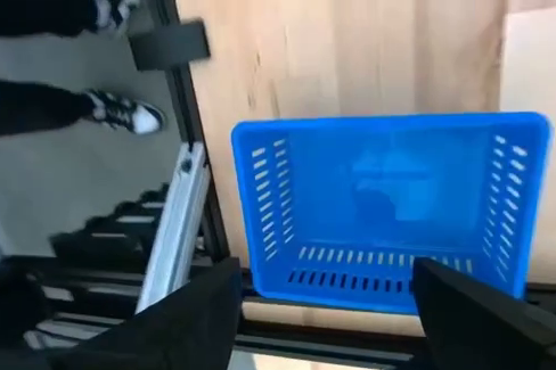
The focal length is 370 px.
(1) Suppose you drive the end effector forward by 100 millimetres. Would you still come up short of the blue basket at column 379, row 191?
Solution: yes
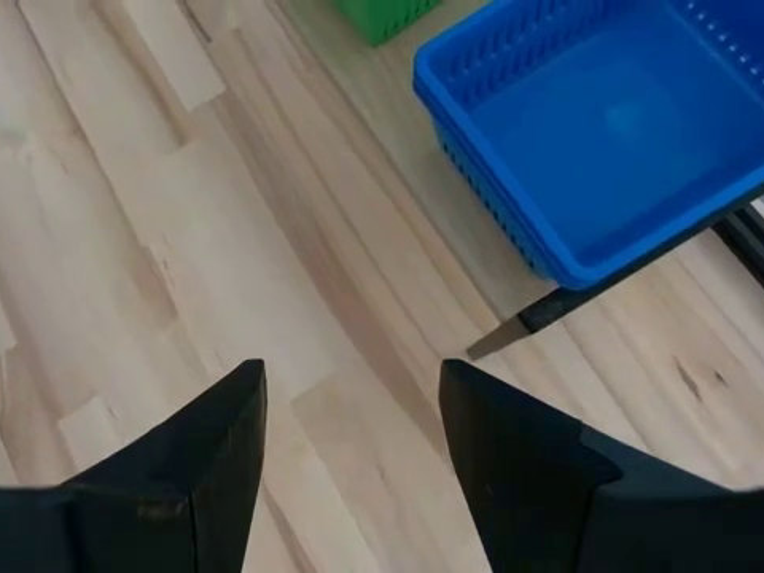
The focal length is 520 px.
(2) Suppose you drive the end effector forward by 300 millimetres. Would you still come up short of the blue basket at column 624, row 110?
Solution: no
